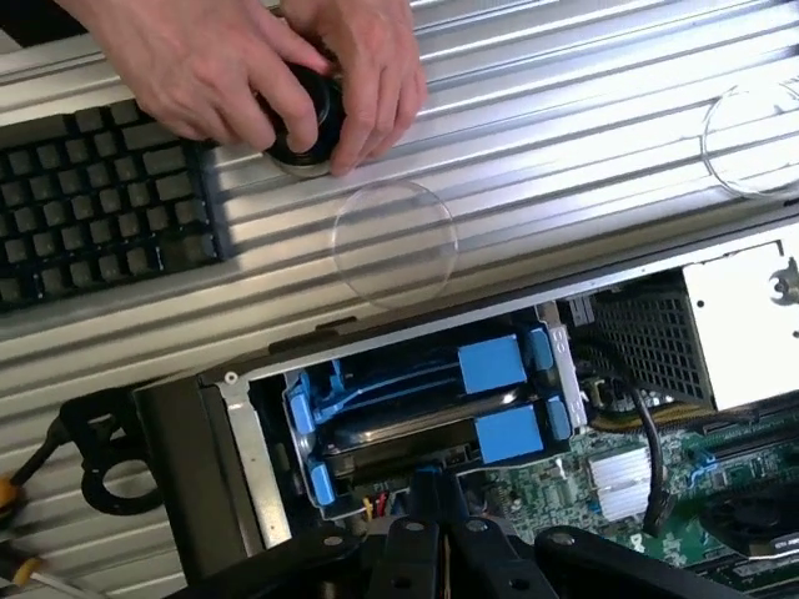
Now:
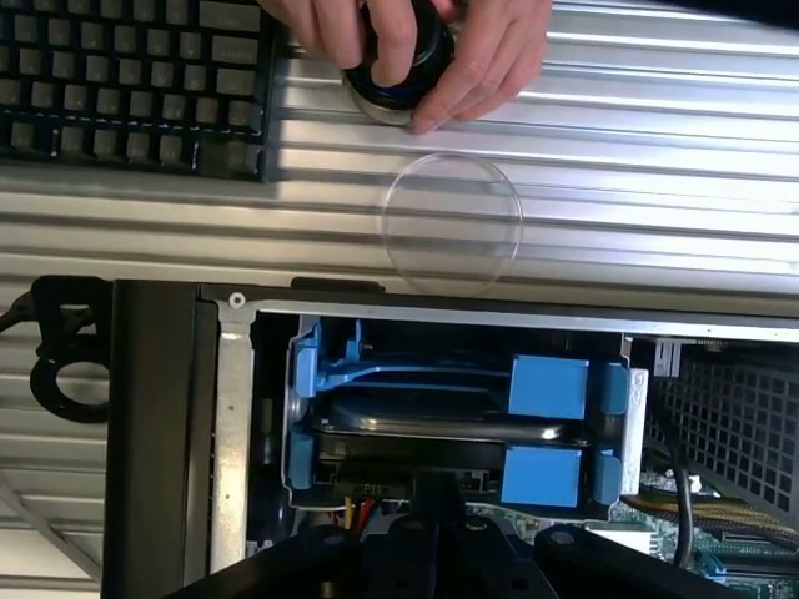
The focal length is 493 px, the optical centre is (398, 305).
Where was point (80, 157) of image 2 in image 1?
[63, 292]
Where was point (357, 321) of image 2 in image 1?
[332, 360]
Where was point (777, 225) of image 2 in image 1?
[669, 153]
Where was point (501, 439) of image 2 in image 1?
[471, 415]
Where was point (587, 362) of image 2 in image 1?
[514, 335]
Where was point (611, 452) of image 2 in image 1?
[556, 397]
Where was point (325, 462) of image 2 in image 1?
[340, 478]
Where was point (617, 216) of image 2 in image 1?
[533, 190]
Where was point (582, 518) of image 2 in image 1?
[551, 455]
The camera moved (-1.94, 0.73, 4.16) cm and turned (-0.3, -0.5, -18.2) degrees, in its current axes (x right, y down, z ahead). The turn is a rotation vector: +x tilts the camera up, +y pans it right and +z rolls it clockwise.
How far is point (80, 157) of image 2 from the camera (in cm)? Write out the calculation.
In image 1: (63, 292)
Lens distortion: small
With the camera's turn undone = (63, 292) rotated by (0.3, 0.5, 18.2) degrees = (90, 187)
Shift in y = 187 - 157 = 30 px
Pixels from centre = 187 - 305 = -118 px
Depth = (focal length * move down - pixels from centre * move ahead) / shift = (493 * 0.73 - (-118) * 4.16) / 30 = (359.89 - (-490.88)) / 30 = 850.77 / 30 = 28.4 cm
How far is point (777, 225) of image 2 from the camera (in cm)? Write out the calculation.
In image 1: (669, 153)
Lens distortion: small
With the camera's turn undone = (669, 153) rotated by (0.3, 0.5, 18.2) degrees = (710, 243)
Shift in x = 710 - 777 = -67 px
Pixels from centre = 710 - 398 = 312 px
Depth = (focal length * move right - pixels from centre * move ahead) / shift = (493 * (-1.94) - 312 * 4.16) / (-67) = (-956.42 - 1297.92) / (-67) = -2254.34 / (-67) = 33.6 cm
